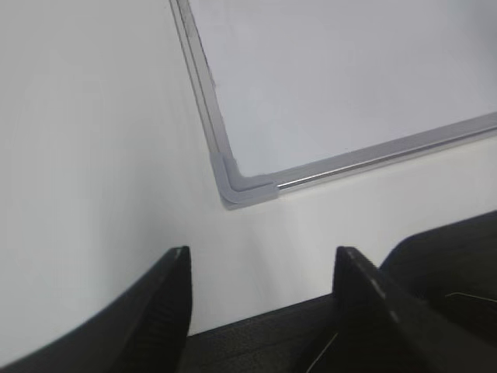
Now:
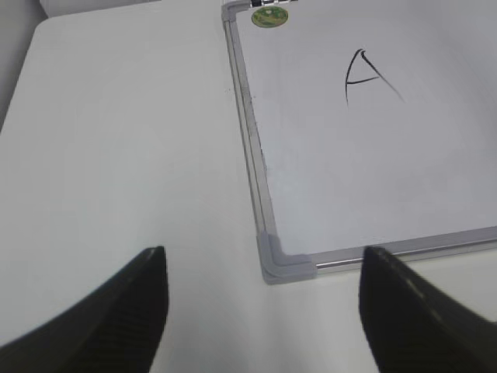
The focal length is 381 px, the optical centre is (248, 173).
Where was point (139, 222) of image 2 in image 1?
[72, 158]
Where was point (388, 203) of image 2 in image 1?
[352, 106]
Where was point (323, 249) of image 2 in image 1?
[284, 166]
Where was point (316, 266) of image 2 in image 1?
[278, 187]
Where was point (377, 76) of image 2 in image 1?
out of view
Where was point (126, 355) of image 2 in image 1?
on the gripper
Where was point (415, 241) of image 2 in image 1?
[380, 146]
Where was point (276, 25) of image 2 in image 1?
out of view
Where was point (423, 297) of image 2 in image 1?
on the gripper
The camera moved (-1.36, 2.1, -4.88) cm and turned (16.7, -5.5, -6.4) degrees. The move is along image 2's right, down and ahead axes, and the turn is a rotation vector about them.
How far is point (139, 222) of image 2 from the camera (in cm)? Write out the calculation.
Same point in image 1: (72, 158)
Lens distortion: small
With the camera's turn undone = (72, 158) rotated by (-16.7, 5.5, 6.4) degrees = (108, 252)
Disparity in x = 108 - 139 = -31 px
Pixels from centre = 108 - 248 = -140 px
Depth = (focal length * move right - pixels from centre * move ahead) / disparity = (381 * (-1.36) - (-140) * (-4.88)) / (-31) = (-518.16 - 683.2) / (-31) = -1201.36 / (-31) = 38.8 cm
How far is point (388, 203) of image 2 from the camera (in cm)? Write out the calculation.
Same point in image 1: (352, 106)
Lens distortion: small
With the camera's turn undone = (352, 106) rotated by (-16.7, 5.5, 6.4) degrees = (393, 232)
Disparity in y = 232 - 203 = 29 px
Pixels from centre = 232 - 173 = 59 px
Depth = (focal length * move down - pixels from centre * move ahead) / disparity = (381 * 2.1 - 59 * (-4.88)) / 29 = (800.1 - (-287.92)) / 29 = 1088.02 / 29 = 37.5 cm
